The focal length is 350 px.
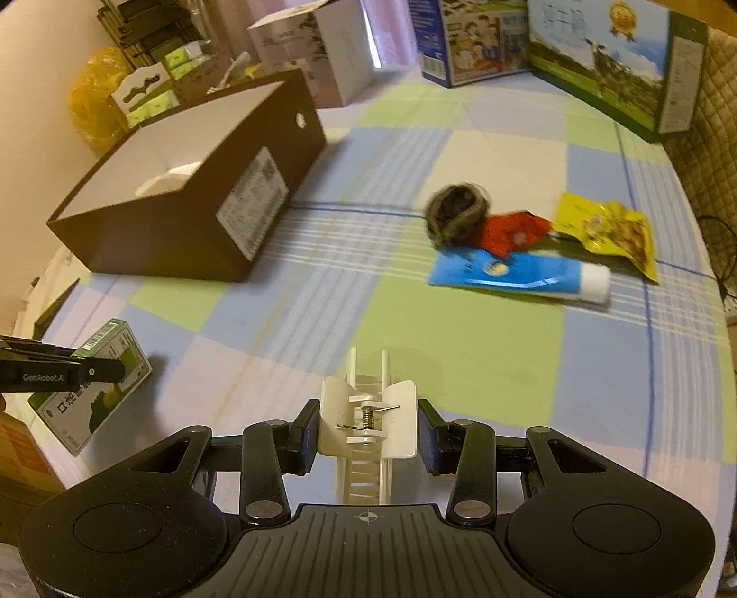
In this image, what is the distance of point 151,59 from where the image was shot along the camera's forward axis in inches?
48.26

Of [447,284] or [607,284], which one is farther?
[447,284]

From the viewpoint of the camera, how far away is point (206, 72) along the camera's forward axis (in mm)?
1052

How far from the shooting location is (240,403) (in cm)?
24.0

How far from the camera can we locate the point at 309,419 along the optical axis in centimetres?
10.9

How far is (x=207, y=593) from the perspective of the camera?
0.03 metres

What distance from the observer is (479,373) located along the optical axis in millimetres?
216

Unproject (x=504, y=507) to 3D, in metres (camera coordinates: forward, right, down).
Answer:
(0.145, 0.068, 0.103)

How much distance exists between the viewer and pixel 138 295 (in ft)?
1.15

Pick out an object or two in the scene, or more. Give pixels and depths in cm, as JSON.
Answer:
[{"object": "white hair clip", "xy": [368, 421], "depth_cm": 12.7}, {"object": "blue tube", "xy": [515, 272], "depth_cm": 24.6}, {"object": "yellow snack pouch", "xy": [605, 232], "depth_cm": 24.1}, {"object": "dark hair scrunchie", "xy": [456, 213], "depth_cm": 25.8}, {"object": "red packet", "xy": [508, 232], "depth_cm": 25.1}]

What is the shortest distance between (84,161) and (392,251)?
1778 millimetres

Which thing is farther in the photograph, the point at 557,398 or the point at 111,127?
the point at 111,127

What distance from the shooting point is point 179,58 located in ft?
3.57

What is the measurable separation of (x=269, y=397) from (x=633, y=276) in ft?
0.98

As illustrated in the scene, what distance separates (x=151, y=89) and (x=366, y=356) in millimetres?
1657

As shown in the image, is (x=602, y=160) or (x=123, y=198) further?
(x=123, y=198)

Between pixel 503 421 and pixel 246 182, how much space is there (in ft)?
0.93

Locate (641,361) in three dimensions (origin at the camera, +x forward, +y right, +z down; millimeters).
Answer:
(189, 189, 40)
